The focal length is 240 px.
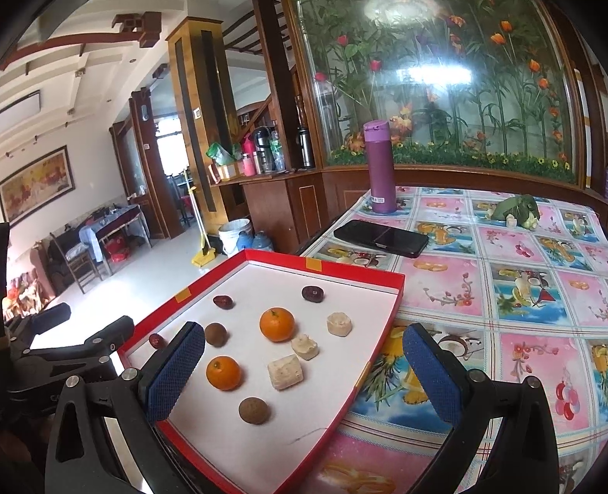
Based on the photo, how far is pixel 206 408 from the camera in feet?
0.52

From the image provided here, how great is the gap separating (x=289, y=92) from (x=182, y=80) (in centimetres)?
118.6

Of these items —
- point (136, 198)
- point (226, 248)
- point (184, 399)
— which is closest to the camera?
point (184, 399)

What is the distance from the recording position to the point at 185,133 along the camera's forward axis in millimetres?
1909

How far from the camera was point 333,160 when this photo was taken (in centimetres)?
150.8

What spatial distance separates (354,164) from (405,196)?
89.3 centimetres

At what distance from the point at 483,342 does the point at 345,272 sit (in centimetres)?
18.8

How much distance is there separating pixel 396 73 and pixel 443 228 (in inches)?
46.69

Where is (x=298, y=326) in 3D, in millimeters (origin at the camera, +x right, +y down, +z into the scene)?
(-6, 85, 244)

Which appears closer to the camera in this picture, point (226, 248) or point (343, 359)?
point (343, 359)

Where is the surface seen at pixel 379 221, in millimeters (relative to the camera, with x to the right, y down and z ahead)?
(166, -58, 508)

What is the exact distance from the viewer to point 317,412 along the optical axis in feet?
0.49

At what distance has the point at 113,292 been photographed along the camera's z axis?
6.809 ft

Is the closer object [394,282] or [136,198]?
[394,282]

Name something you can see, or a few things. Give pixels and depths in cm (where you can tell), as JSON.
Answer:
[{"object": "red tray", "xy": [342, 367], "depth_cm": 18.6}, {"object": "table", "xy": [535, 307]}]

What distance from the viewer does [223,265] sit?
0.36m

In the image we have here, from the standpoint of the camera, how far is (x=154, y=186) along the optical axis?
9.832ft

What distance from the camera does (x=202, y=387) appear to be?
18.1cm
